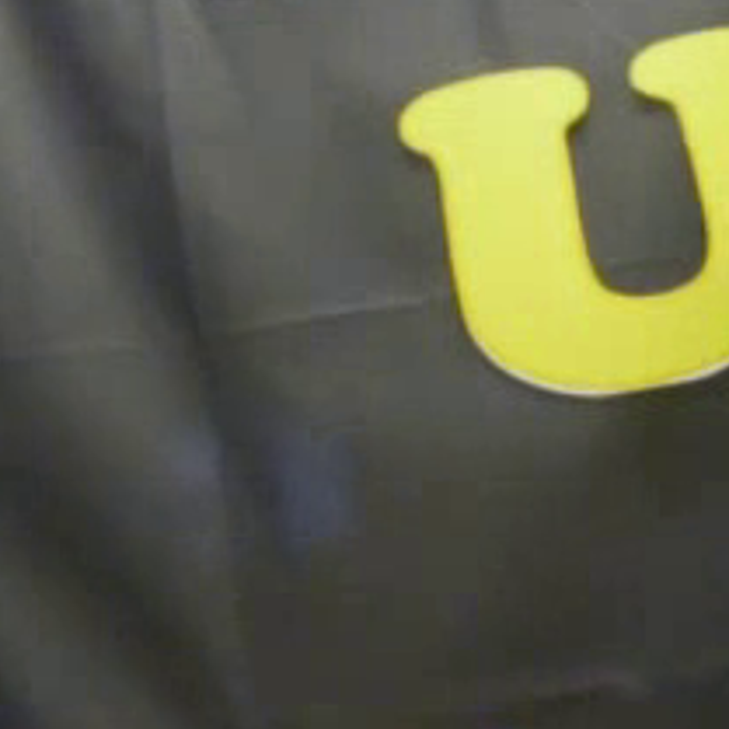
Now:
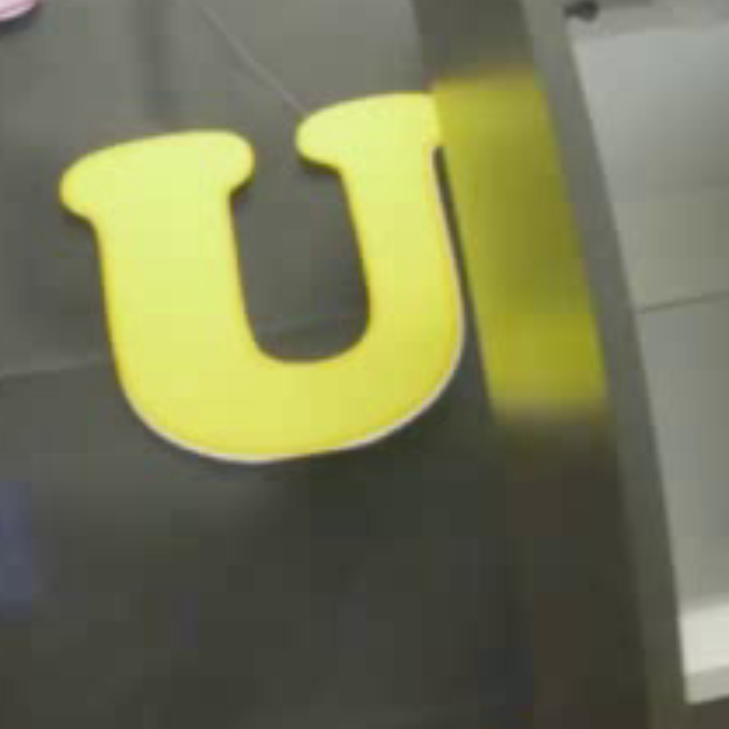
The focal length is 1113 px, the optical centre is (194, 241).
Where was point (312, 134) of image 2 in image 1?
[644, 68]
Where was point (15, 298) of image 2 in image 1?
[357, 235]
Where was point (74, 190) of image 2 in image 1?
[412, 128]
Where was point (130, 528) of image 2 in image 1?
[473, 463]
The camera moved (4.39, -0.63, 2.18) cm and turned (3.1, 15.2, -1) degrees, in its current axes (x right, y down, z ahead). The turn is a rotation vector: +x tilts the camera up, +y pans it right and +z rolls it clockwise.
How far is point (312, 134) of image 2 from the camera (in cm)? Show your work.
In image 1: (644, 68)
Lens distortion: too large to triangulate
Depth by eye ~ 100.5 cm
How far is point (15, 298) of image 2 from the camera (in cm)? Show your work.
In image 1: (357, 235)
Lens distortion: too large to triangulate
Depth by eye ~ 102.2 cm
